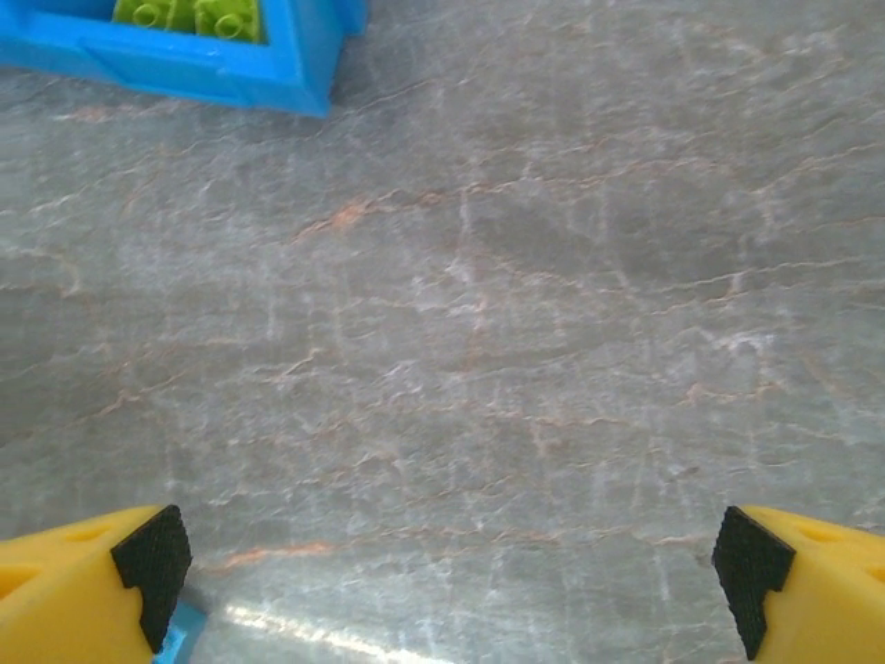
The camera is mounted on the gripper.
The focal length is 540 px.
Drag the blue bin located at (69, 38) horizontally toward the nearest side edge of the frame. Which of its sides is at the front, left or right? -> left
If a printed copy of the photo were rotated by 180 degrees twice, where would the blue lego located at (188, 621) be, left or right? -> left
